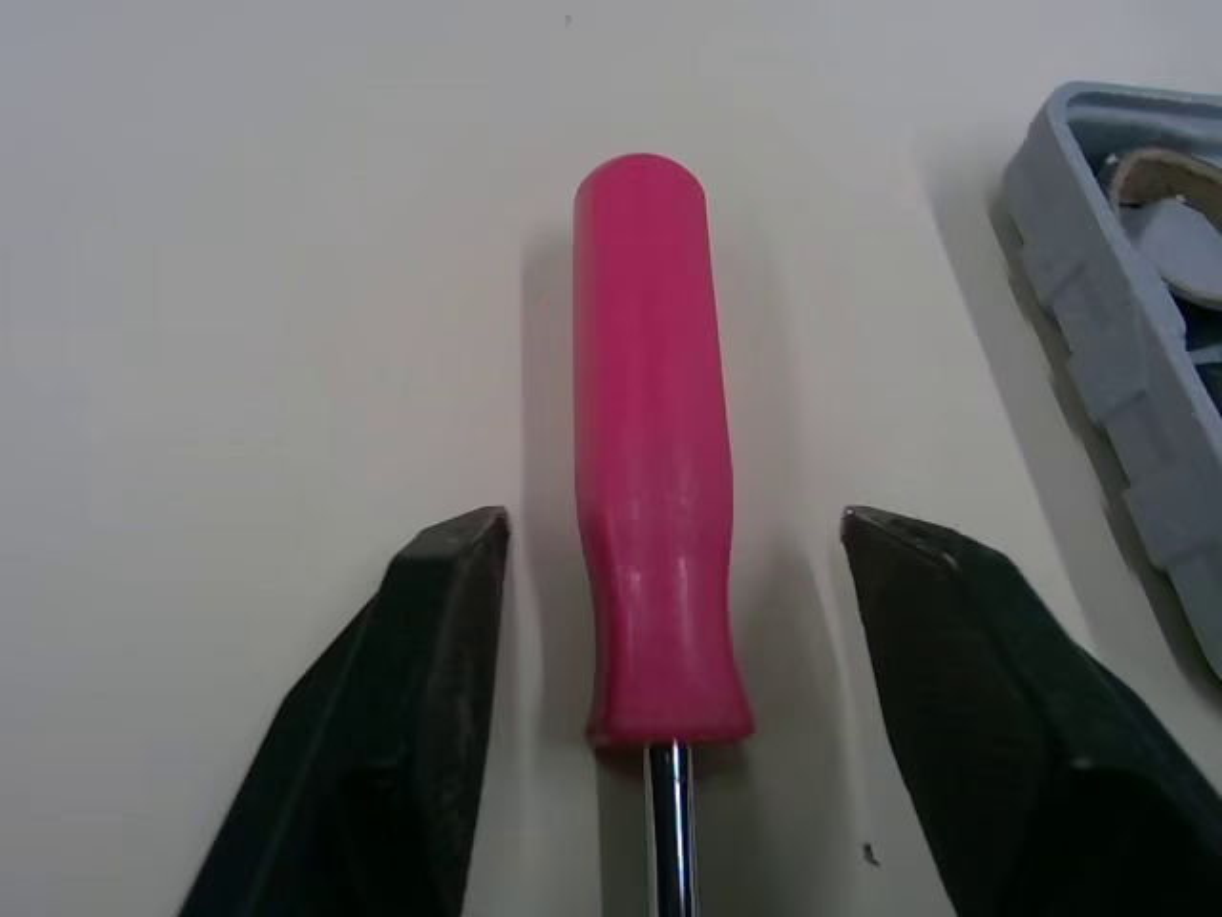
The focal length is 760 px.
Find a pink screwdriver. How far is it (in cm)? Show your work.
Position in the image: (648, 440)
Opposite edges: (581, 539), (732, 531)
Size in pixels = √((732 − 581)² + (539 − 531)²) = 151 px
True size ≈ 1.9 cm
Distance = focal length × true size / size in pixels = 760 × 1.9 / 151 = 9.6 cm
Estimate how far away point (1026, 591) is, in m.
0.074
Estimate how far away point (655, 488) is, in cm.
9.1
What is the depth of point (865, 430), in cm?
12.0
